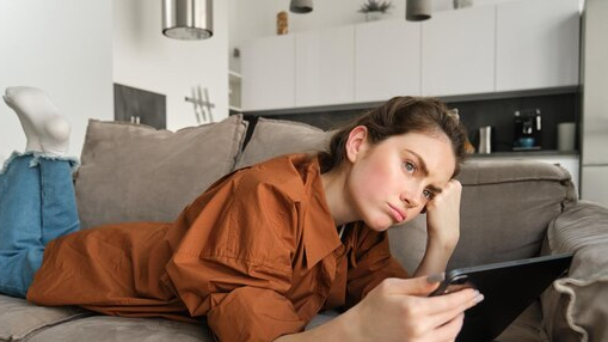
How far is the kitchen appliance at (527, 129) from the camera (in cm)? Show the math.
Opposite edges: (527, 109), (527, 150)
Actual size ≈ 31.6 cm
Size in the image = 150 − 109 = 41 px
Focal length ≈ 610 px
Distance = focal length × actual size / size in the image = 610 × 31.6 / 41 = 470.1 cm
